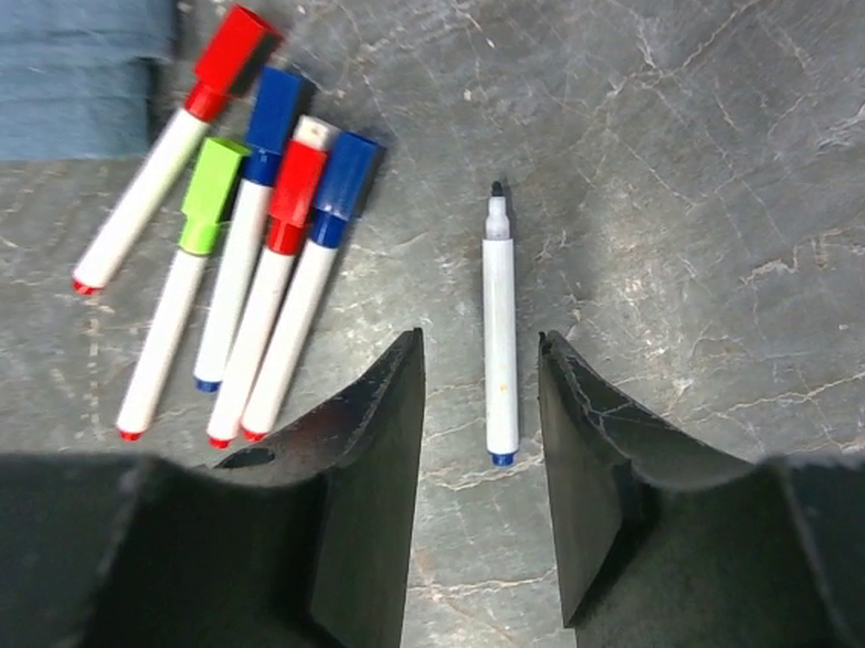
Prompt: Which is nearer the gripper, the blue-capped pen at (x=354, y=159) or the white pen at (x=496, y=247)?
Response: white pen

